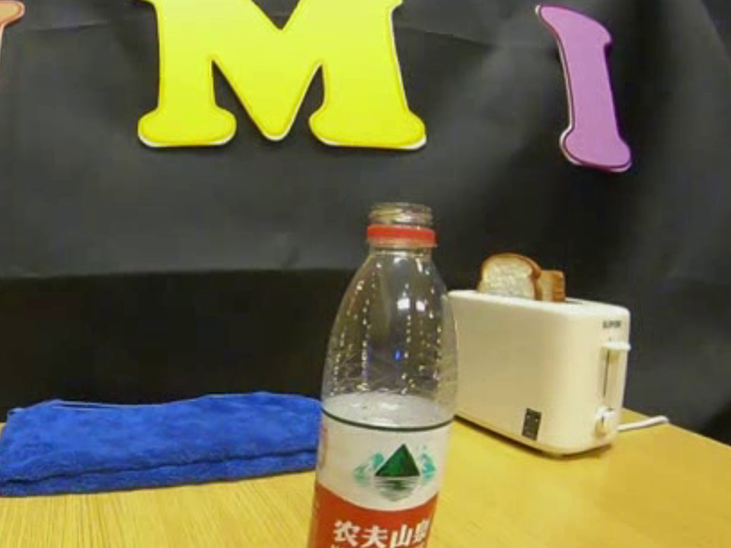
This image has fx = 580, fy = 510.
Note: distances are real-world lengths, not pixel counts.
Prompt: Distance of the spot at pixel <251, 504> relative to the spot at pixel <414, 425>?
Response: about 209 millimetres

Prompt: The spot at pixel <414, 425> closer than 100 millimetres to the lens? True or false?
Response: false

Prompt: Can you tell how far the spot at pixel <348, 54> is from the camera?
Response: about 653 millimetres

